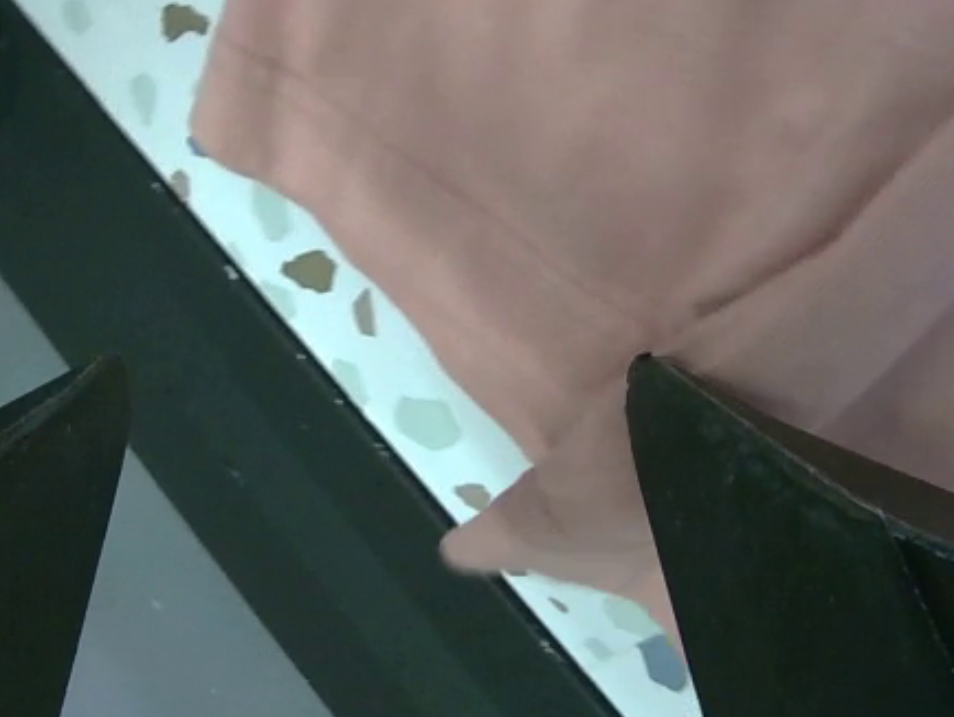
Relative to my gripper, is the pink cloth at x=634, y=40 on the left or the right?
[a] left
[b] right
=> b
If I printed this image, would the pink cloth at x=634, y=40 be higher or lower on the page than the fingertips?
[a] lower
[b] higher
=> b
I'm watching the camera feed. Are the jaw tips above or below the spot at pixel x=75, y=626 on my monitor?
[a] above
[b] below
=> a
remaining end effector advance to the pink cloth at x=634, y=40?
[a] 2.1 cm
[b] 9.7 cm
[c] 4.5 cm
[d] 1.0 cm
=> c
